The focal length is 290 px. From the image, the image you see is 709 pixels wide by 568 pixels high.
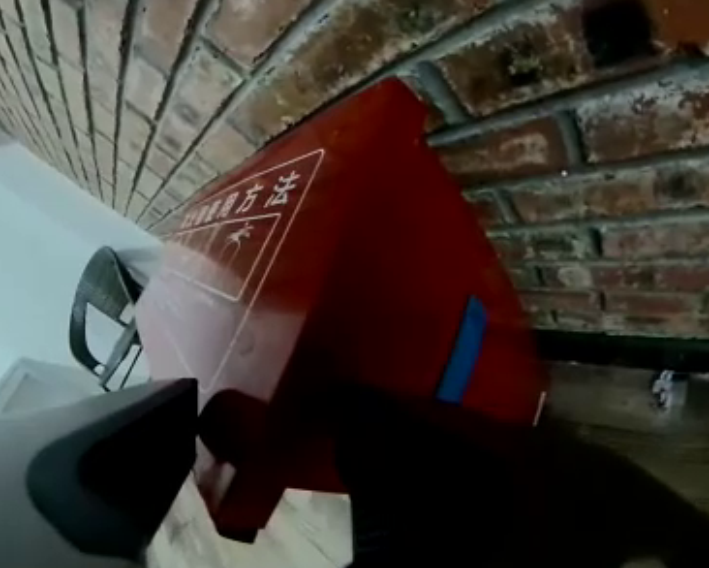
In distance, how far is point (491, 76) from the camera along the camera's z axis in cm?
14.1

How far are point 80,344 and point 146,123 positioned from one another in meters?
1.22

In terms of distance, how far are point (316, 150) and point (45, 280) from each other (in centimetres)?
152.7

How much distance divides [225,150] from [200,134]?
36 millimetres

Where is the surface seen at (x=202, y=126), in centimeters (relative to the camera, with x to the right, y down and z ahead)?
(-16.0, -17.3, 26.1)

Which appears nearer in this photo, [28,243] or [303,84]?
[303,84]

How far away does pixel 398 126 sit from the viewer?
11.8 centimetres

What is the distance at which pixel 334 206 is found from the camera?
0.11m

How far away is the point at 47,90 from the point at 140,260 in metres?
1.04

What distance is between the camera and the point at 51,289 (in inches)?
34.49

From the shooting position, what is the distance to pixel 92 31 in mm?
142

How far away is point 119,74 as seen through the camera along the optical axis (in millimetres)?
199

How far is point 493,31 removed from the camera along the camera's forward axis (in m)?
0.12

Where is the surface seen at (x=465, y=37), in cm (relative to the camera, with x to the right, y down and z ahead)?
(6.7, -12.2, 12.4)

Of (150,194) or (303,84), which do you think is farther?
(150,194)

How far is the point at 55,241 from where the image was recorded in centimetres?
84.8

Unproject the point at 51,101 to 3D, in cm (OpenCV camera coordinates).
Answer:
(-53.1, -32.5, 27.7)

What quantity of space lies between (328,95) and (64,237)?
1.42m

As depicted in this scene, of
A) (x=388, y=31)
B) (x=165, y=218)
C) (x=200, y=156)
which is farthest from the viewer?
(x=165, y=218)

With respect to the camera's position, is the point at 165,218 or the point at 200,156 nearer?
the point at 200,156

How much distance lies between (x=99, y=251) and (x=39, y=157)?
0.52 metres

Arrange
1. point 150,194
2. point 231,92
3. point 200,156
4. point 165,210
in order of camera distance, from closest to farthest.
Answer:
point 231,92 < point 200,156 < point 150,194 < point 165,210

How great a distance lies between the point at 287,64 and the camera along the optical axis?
16.7 centimetres
